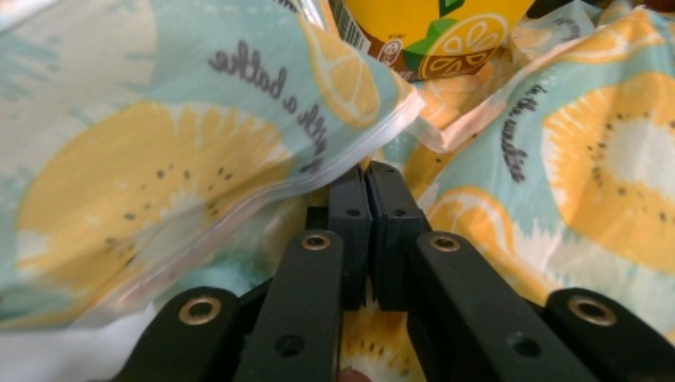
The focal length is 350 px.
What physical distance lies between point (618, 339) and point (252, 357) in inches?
2.16

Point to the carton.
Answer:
(422,31)

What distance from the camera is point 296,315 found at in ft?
0.176

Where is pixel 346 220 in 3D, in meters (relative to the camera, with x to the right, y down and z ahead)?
(0.002, 0.007, 0.082)

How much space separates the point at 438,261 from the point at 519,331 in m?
0.019

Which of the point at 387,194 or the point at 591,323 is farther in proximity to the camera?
the point at 387,194

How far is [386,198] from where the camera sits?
0.297 ft

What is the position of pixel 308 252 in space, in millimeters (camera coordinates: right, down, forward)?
(-6, 12, 70)

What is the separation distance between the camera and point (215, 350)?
5.1cm

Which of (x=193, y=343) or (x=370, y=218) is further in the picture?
(x=370, y=218)

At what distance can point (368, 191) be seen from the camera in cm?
10.0

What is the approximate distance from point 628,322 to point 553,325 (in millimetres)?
11

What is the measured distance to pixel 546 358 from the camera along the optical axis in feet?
0.151

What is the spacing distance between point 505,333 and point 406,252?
0.108ft

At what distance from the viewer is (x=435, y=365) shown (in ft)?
0.228

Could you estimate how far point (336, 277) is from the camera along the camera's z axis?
0.062 metres

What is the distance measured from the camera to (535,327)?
0.168ft

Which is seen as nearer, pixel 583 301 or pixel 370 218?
pixel 583 301
